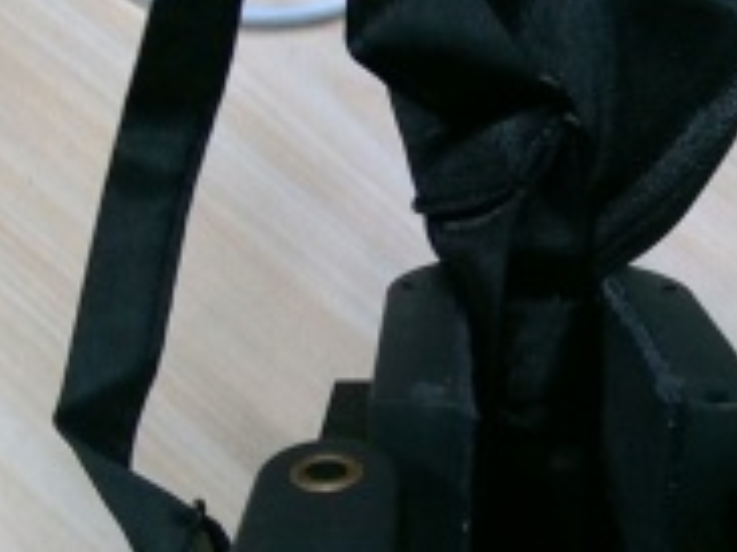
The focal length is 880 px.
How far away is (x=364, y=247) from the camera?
240 mm

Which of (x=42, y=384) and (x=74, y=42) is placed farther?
(x=74, y=42)

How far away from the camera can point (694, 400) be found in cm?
7.2

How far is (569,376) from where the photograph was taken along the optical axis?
9.7cm

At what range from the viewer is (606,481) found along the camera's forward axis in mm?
92

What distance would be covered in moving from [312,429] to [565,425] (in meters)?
0.132

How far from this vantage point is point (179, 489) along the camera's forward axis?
0.215 meters

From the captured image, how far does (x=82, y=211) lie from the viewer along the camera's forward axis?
241 millimetres

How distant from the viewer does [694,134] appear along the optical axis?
92mm

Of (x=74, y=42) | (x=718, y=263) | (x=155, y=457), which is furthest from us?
(x=74, y=42)

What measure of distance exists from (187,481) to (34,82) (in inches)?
4.84

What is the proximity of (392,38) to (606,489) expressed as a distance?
5.3cm

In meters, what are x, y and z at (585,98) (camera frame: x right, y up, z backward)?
(0.024, 0.019, -0.094)

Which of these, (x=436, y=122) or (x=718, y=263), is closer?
(x=436, y=122)

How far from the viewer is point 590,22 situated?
0.093 metres

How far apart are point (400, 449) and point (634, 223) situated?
0.039 metres

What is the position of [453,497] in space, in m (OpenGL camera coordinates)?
(0.008, -0.020, -0.077)
